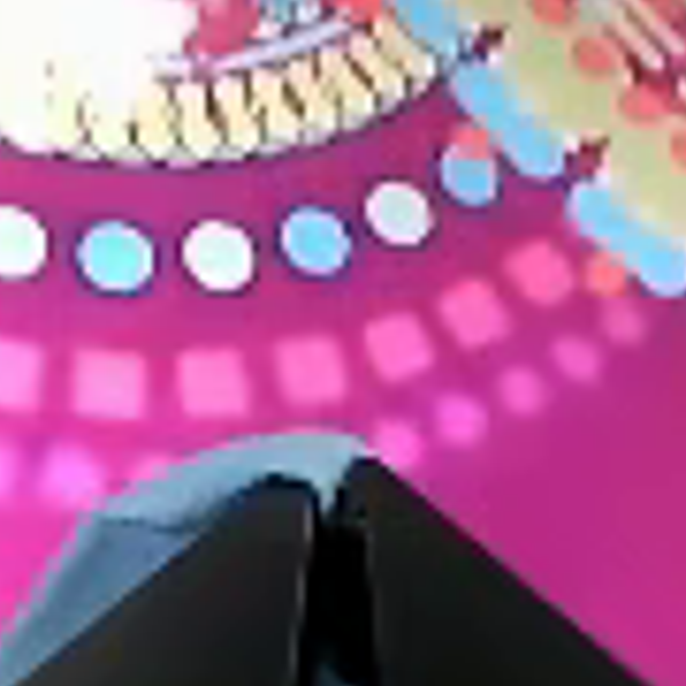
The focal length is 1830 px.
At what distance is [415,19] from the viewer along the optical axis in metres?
0.655

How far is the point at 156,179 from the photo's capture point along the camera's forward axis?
0.588 m

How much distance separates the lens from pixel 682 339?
639 mm

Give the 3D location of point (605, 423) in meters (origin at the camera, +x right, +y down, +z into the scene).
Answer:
(0.087, 0.026, 0.613)

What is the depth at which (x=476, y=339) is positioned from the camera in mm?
608

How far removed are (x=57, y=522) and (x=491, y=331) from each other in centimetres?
16.4

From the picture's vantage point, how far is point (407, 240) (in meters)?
0.614

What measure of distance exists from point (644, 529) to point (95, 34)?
24.3cm

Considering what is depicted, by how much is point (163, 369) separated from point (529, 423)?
124 millimetres

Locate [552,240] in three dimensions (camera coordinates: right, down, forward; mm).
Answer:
(73, -36, 636)

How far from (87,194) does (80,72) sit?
4.5cm

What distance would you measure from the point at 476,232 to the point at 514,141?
4.3 centimetres

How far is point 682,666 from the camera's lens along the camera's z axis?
58.7 cm

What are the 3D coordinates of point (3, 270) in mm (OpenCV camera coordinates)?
(-103, -22, 556)

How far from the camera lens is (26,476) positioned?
532 millimetres

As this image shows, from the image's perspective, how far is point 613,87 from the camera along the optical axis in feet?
2.213

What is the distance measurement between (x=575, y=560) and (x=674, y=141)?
0.174m

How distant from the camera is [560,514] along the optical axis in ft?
1.944
